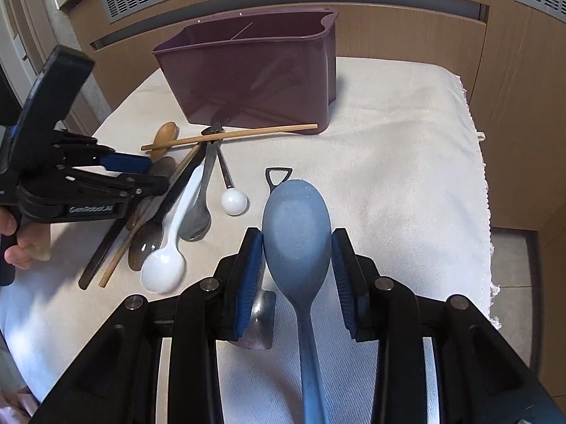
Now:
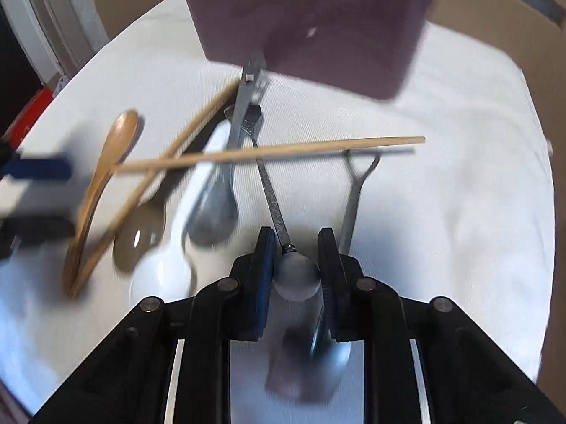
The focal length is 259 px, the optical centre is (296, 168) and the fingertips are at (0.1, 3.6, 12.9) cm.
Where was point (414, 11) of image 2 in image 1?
[314, 64]
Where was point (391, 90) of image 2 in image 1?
[313, 124]
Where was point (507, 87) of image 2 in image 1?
[432, 95]
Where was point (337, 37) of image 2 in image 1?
[269, 95]
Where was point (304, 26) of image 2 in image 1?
[246, 91]
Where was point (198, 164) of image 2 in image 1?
[183, 193]
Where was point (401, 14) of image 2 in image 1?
[305, 69]
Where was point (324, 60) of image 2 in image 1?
[264, 113]
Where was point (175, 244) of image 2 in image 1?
[171, 247]
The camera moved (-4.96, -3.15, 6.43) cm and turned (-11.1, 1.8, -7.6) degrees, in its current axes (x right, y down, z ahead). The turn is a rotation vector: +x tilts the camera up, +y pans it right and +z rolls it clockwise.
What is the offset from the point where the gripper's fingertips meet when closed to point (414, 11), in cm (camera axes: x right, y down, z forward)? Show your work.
In image 1: (314, 64)
Lens distortion: too large to triangulate
Depth by eye ≈ 11.2 cm
Right of the camera ≈ 6.5 cm
Down from the camera ≈ -8.7 cm
From the fingertips = (right, down, depth) - fingertips = (6.5, -8.7, 11.2) - (0.1, 3.6, 12.9) = (6.4, -12.3, -1.7) cm
Would the fingertips close on that exact spot? no
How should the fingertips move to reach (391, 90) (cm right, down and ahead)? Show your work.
In image 1: (313, 124)
Lens distortion: too large to triangulate
Depth by eye ≈ 16.9 cm
Right of the camera ≈ 6.7 cm
Down from the camera ≈ -5.5 cm
From the fingertips = (right, down, depth) - fingertips = (6.7, -5.5, 16.9) - (0.1, 3.6, 12.9) = (6.6, -9.1, 4.0) cm
Would the fingertips close on that exact spot? no
